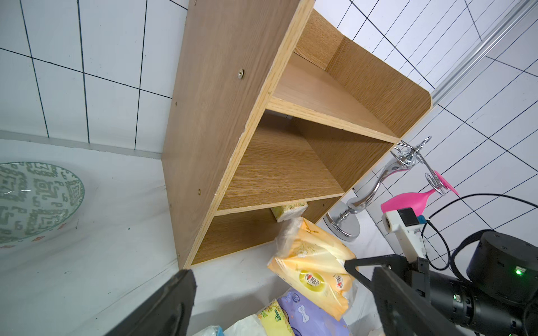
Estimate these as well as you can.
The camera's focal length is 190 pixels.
Where's the yellow tissue pack at [307, 261] relative to the claw, left or right? Use a full sentence. -> Aligning the TCP with the yellow tissue pack at [307, 261] requires a shift to the right.
Would the gripper have to move left or right to meet the purple pack at [311, 322]? Use a full sentence. -> The side of the gripper that the purple pack at [311, 322] is on is the right.
wrist camera: gripper needs up or down to point at the purple pack at [311, 322]? Use a full sentence. -> For the jaws to point directly at the purple pack at [311, 322], the camera frame direction is down.
How far forward along the gripper's pointing direction does the yellow tissue pack at [307, 261] sit relative to the gripper's fingertips? Use a full sentence. -> Measured along the approach axis, the fingertips are short of the yellow tissue pack at [307, 261] by 12 centimeters.
how far forward must the claw go to be level with the purple pack at [311, 322]
Use a full sentence. -> Along where the gripper points, the separation between its tips and the purple pack at [311, 322] is 11 centimeters.
